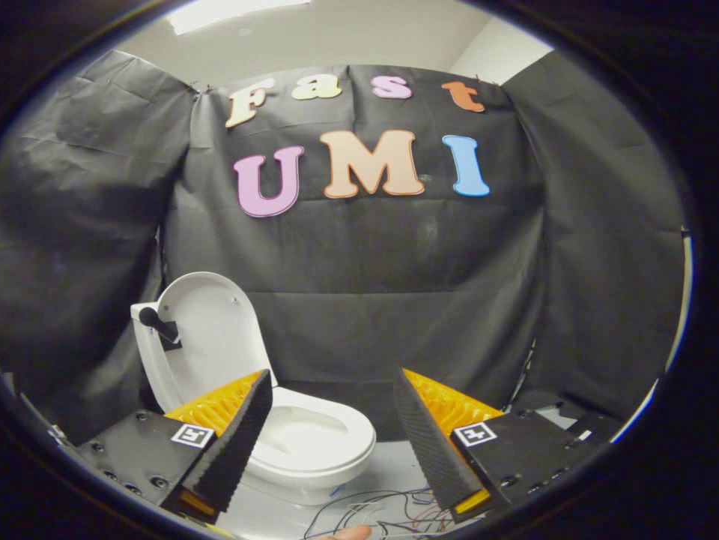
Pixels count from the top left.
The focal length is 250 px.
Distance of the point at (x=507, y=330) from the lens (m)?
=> About 0.780 meters
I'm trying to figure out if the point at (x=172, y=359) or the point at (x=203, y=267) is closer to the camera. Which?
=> The point at (x=172, y=359)
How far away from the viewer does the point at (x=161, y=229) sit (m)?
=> About 0.779 meters
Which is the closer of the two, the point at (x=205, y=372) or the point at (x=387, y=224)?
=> The point at (x=205, y=372)
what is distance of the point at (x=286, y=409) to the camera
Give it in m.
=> About 0.546 meters
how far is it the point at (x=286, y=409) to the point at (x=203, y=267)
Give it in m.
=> About 0.683 meters
